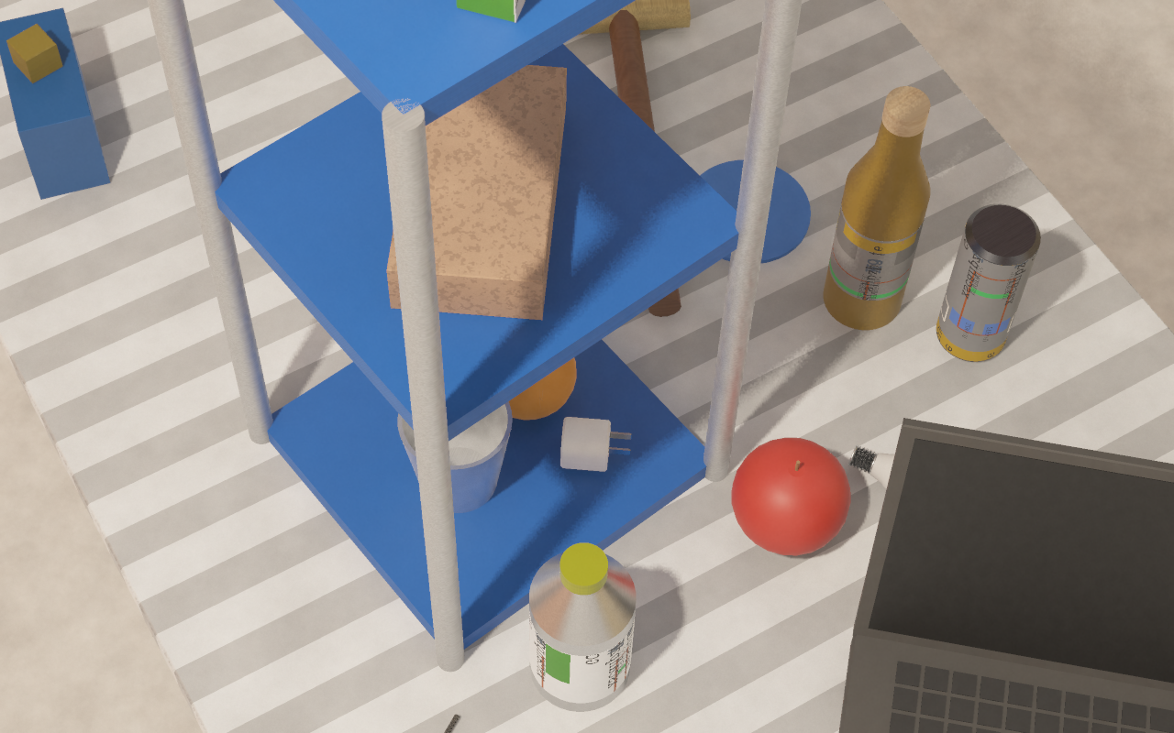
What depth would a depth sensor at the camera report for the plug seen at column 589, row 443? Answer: Approx. 1.44m.
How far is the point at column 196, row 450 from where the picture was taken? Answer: Approx. 1.50m.
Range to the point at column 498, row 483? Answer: Approx. 1.47m.
